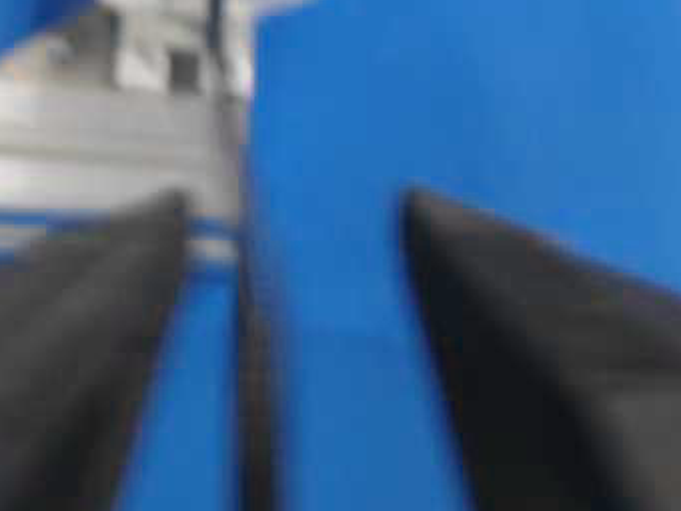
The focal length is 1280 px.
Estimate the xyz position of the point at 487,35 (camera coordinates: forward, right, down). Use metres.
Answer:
(0.329, 0.038, -0.057)

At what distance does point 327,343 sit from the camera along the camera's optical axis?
0.28 m

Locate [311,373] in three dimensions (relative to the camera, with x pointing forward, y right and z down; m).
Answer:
(0.279, -0.006, 0.026)

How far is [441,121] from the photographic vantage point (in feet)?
1.03

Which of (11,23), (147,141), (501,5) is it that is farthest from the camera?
(501,5)

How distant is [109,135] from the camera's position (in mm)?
267

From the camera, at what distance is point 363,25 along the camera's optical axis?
324 millimetres

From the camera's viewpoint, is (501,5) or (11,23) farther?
(501,5)

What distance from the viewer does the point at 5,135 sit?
0.26m

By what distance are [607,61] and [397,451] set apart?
0.12 m

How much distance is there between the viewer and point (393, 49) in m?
0.32

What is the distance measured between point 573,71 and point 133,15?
11.8cm

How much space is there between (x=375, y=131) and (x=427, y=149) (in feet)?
0.04

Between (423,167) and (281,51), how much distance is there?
0.152ft

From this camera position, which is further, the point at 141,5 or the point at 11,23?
the point at 11,23

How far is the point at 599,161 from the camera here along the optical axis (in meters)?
0.32

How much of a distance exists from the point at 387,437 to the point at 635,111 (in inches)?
4.39

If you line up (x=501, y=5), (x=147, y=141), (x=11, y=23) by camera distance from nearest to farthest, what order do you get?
(x=147, y=141), (x=11, y=23), (x=501, y=5)

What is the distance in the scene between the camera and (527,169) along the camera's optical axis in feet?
1.02

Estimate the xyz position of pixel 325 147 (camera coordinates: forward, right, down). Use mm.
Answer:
(306, -4, -26)

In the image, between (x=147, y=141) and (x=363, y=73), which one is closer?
(x=147, y=141)

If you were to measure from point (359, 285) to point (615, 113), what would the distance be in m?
0.09

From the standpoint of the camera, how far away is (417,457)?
0.28 metres
